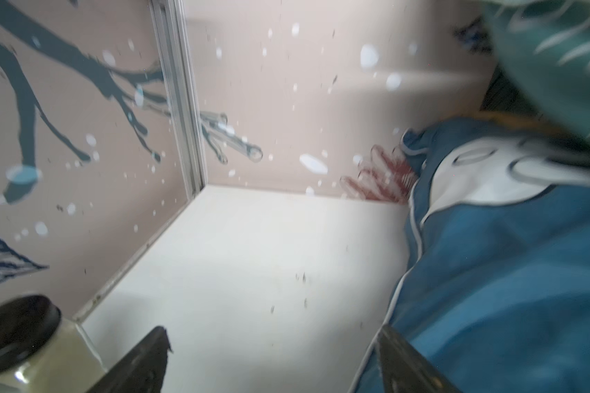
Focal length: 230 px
Am I, at my fingertips, closer than 300 millimeters to the black-lidded jar at 10,334? Yep
